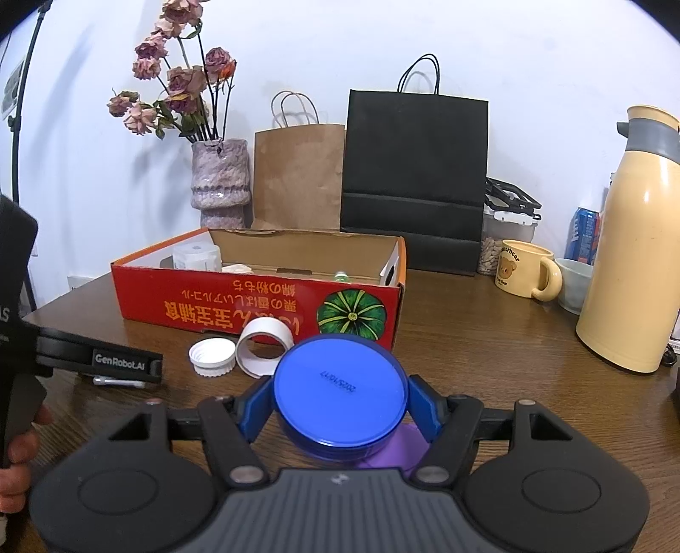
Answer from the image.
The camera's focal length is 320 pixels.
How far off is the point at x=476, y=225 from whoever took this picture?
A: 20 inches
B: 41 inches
A
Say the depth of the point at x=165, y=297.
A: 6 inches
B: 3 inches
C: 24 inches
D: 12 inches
D
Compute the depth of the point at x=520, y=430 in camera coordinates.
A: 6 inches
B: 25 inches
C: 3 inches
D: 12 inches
C
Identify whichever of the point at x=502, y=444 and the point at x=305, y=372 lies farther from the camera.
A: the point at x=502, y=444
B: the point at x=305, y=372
A
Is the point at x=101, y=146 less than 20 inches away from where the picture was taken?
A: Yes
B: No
B
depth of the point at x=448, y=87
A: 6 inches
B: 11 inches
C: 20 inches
C
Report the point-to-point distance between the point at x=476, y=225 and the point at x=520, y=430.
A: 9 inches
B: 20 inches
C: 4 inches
B
